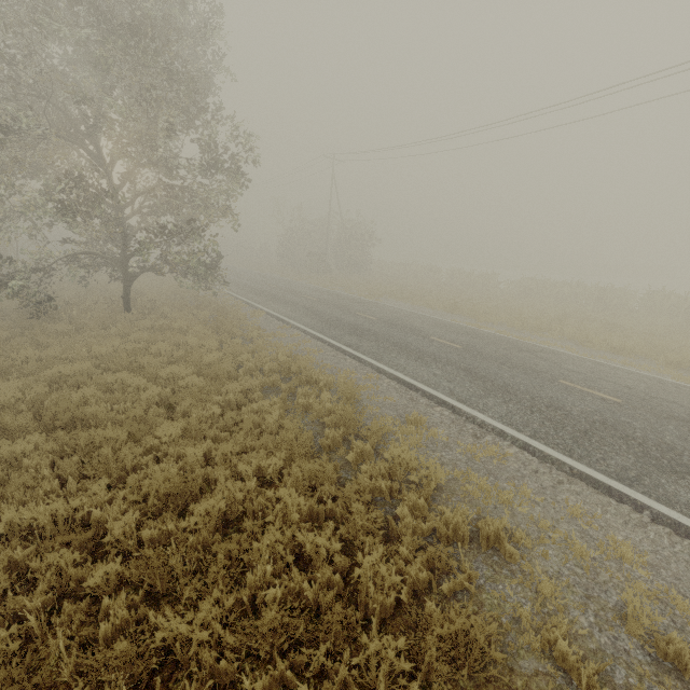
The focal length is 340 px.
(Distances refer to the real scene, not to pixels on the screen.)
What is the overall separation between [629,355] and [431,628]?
568 inches

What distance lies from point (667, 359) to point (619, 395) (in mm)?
5401

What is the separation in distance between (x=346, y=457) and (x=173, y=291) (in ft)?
65.9

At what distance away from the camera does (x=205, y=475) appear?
603 centimetres

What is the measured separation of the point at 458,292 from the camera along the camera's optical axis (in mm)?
26562

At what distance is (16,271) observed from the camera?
13.4m

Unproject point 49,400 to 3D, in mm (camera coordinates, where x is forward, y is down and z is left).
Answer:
(7742, 1246, 6641)

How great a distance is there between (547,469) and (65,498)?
8.04 metres

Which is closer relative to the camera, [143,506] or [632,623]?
[632,623]

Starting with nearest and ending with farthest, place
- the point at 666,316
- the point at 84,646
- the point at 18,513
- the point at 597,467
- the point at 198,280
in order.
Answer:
1. the point at 84,646
2. the point at 18,513
3. the point at 597,467
4. the point at 198,280
5. the point at 666,316

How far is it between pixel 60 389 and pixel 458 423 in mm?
10049

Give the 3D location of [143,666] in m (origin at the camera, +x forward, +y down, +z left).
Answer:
(3.32, 3.10, 1.94)

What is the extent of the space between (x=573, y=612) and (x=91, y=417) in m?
8.62

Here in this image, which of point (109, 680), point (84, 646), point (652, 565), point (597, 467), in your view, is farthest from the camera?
point (597, 467)

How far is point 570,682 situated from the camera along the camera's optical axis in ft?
10.9

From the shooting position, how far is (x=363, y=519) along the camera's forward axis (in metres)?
4.86

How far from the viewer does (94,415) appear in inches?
288

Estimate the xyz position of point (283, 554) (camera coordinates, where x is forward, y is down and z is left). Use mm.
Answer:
(4223, 2567, 759)

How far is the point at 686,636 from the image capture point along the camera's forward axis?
3.72m

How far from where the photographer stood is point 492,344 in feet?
43.5

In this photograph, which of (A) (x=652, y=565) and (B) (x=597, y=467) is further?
(B) (x=597, y=467)

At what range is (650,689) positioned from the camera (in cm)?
326

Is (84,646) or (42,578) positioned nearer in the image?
(84,646)
